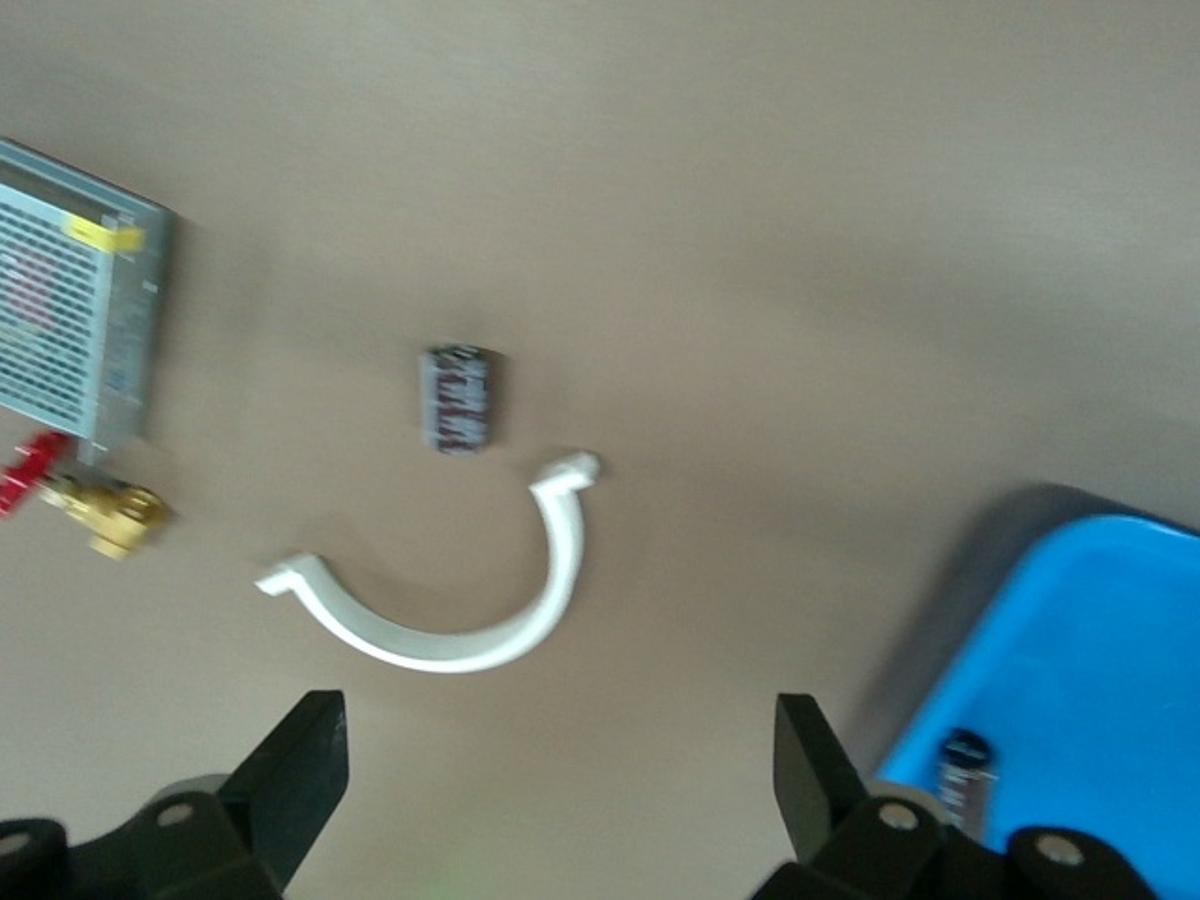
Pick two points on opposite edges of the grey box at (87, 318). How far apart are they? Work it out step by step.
Actual span ≈ 14.0 cm
Edges: (87, 175), (87, 464)
Span in pixels = 464 - 175 = 289 px
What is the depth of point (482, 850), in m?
0.493
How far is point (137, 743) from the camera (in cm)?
49.2
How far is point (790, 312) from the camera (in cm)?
33.1
